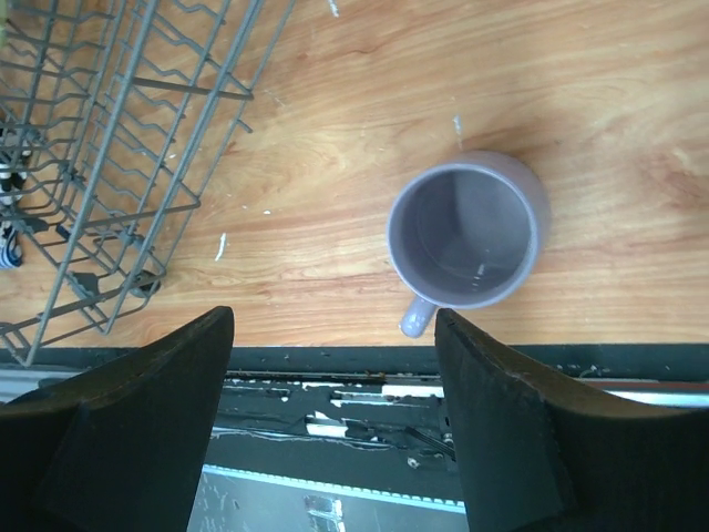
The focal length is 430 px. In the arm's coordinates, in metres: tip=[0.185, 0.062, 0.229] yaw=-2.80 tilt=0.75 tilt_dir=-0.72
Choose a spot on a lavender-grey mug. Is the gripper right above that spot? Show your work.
Lavender-grey mug: pixel (469, 224)
Going straight down, the gripper lands at: (453, 232)
Gap right in the picture ≈ 0.011 m
Gap up in the picture ≈ 0.007 m
Picture right, in the arm's axes = (cos(yaw), sin(yaw)) = (cos(-2.80), sin(-2.80)) = (-0.942, -0.335)
Picture up, in the arm's axes = (-sin(yaw), cos(yaw)) = (0.335, -0.942)
Move = gap right * picture right + gap up * picture up = 0.011 * (-0.942, -0.335) + 0.007 * (0.335, -0.942) = (-0.008, -0.010) m
New position = tip + move = (0.185, 0.062) + (-0.008, -0.010) = (0.177, 0.052) m
Distance to move = sqrt((-0.008)^2 + (-0.010)^2) = 0.013 m
Lined up (within 0.02 m)? 0.013 < 0.02, so yes
